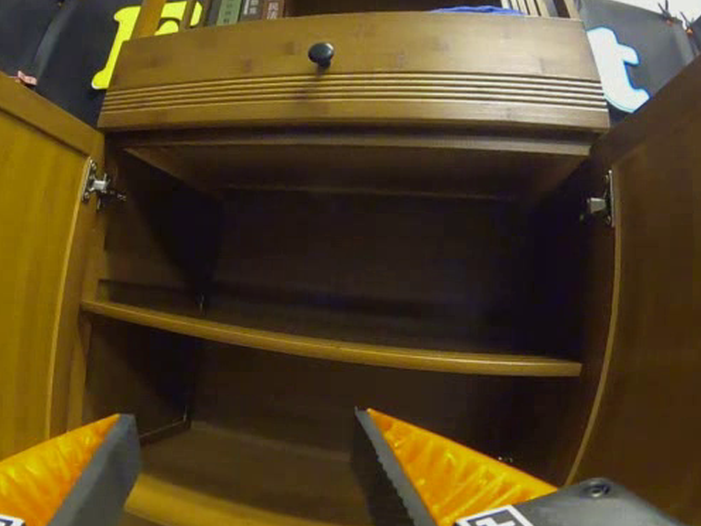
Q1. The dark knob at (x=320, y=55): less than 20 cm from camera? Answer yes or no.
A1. No

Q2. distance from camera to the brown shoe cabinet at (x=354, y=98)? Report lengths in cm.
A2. 41.2 cm, roughly.

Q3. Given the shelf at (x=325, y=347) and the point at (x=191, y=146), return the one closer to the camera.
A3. The shelf at (x=325, y=347), I think.

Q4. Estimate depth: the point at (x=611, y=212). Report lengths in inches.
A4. About 13.5 in.

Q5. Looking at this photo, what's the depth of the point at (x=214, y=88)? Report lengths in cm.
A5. Around 43.5 cm.

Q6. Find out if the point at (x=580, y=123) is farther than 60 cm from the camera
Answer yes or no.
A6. No

